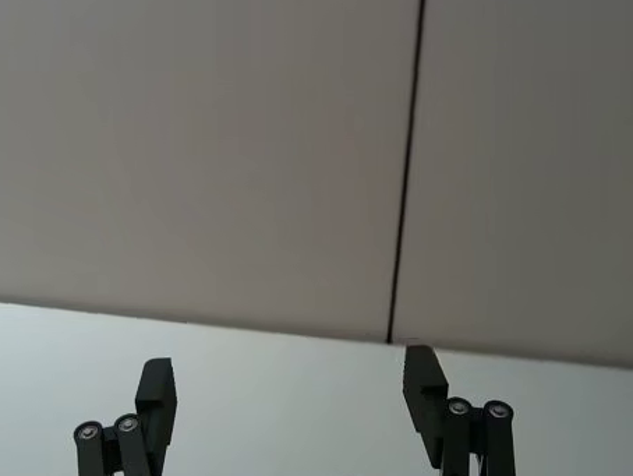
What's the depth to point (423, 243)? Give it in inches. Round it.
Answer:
16 in
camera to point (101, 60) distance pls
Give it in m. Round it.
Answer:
0.38 m
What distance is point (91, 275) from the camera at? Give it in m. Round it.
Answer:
0.47 m
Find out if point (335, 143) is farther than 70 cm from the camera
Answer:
no
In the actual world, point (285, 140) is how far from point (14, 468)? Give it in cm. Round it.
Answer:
28 cm
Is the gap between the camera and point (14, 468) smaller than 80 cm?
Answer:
yes
